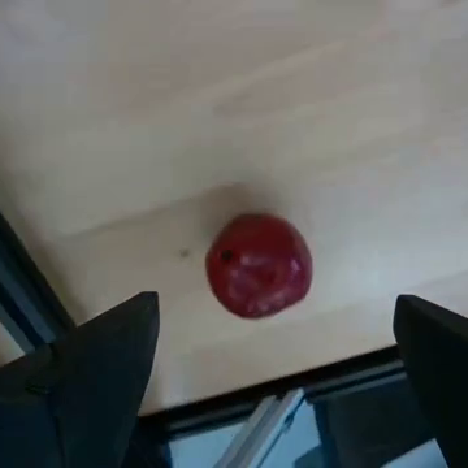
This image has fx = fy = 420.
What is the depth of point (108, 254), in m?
0.210
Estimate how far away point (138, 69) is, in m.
0.166
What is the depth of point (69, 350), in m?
0.071
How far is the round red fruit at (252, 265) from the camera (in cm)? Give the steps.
True size ≈ 4.7 cm
Edge pixels: (206, 265), (311, 265)
Apparent size = 311 - 206 = 105 px
Depth = focal length × true size / apparent size = 420 × 4.7 / 105 = 18.8 cm
